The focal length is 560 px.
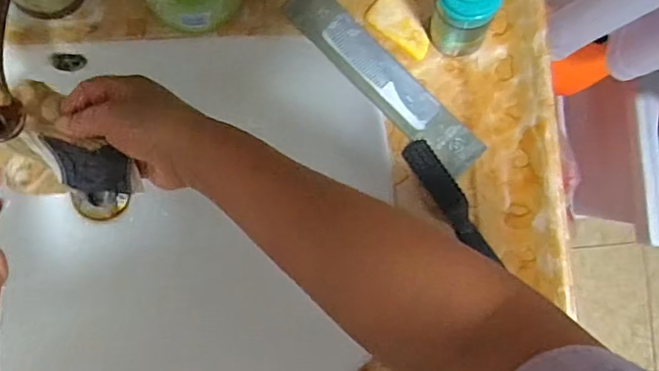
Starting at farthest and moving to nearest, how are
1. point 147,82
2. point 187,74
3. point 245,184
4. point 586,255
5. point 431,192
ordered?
point 586,255
point 187,74
point 431,192
point 147,82
point 245,184

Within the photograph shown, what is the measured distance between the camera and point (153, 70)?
548mm

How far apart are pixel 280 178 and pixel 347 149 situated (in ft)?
0.588

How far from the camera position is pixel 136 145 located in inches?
15.10

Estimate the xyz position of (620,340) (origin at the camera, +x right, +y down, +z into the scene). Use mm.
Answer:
(790, 420, 1590)

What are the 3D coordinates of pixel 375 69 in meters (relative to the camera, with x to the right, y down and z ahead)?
(0.042, -0.105, 0.506)

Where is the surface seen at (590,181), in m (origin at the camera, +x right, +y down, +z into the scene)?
(0.519, -0.009, 1.154)

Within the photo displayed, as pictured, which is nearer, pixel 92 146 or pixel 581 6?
pixel 92 146

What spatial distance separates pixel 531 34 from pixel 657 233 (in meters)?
0.588

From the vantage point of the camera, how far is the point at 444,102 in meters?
0.520

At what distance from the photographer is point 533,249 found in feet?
1.634

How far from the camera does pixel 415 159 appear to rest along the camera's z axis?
50.0 cm

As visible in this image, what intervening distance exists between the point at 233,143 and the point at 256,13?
0.172 metres

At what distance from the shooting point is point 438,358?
0.969 feet

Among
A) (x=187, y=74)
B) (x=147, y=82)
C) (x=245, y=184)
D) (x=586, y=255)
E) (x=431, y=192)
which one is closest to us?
(x=245, y=184)

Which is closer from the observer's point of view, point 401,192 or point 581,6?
point 401,192

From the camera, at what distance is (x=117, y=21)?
47.2 centimetres

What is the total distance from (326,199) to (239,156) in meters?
0.067

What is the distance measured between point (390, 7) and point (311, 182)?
0.734 feet

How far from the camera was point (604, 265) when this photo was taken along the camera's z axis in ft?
4.851

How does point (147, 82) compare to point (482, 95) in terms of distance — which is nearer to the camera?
point (147, 82)

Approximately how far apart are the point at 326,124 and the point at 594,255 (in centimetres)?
119.5

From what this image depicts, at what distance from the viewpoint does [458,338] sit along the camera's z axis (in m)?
0.285
